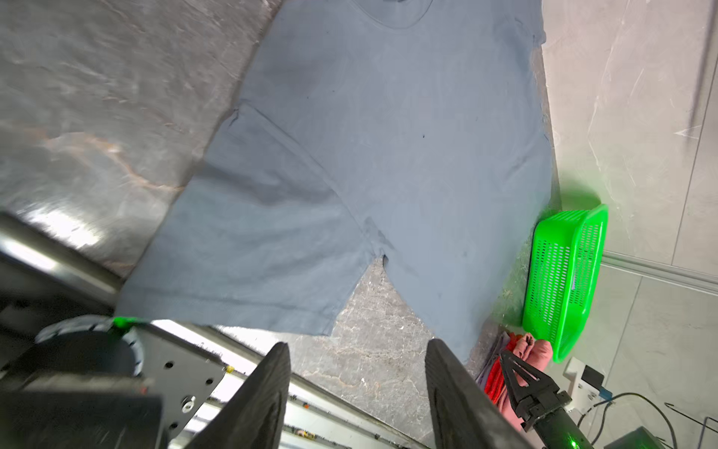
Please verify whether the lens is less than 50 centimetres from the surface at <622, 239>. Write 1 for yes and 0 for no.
0
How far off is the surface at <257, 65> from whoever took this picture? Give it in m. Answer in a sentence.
The range from the camera to the surface at <257, 65> is 0.220 metres.
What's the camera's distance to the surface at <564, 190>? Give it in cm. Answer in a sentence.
Looking through the camera, the surface at <564, 190> is about 74.0 centimetres away.
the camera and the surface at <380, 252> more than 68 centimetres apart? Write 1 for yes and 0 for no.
0
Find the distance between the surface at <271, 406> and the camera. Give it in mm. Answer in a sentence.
The z-distance from the camera to the surface at <271, 406> is 78 millimetres.
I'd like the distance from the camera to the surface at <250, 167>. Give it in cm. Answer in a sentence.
The surface at <250, 167> appears at a camera distance of 23.1 centimetres.
